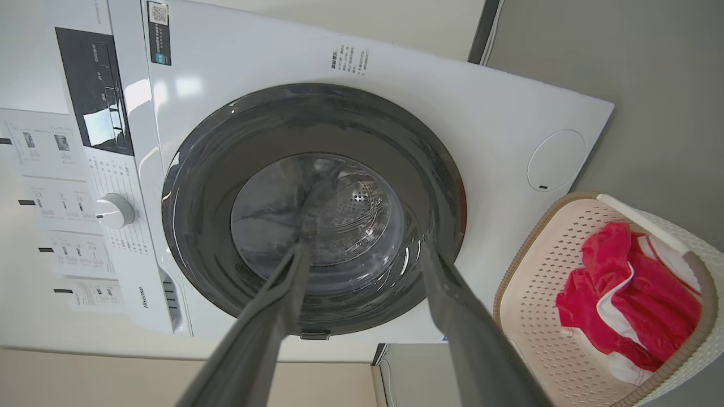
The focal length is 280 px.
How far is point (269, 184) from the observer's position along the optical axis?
489 mm

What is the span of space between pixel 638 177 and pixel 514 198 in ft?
0.607

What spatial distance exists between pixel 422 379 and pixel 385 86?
1071 millimetres

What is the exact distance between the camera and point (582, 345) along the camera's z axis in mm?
491

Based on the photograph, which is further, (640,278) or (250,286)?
(250,286)

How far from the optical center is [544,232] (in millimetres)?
453

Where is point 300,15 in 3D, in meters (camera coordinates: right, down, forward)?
(-0.179, -0.610, 0.800)

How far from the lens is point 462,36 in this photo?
0.888 m

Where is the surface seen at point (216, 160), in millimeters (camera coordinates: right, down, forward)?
(-216, -96, 414)

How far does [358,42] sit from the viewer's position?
0.384 meters

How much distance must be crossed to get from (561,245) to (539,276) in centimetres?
7.0

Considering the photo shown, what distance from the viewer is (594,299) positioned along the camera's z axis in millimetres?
442

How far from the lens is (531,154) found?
0.502m

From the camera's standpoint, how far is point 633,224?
39.9cm

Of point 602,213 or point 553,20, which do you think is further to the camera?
point 553,20

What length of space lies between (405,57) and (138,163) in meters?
0.440

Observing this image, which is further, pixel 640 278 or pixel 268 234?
pixel 268 234

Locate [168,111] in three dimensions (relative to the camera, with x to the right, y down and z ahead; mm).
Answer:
(-281, -166, 401)

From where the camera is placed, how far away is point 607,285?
0.379 m

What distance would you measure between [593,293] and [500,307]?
0.145 m

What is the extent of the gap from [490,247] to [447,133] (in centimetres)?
27.7
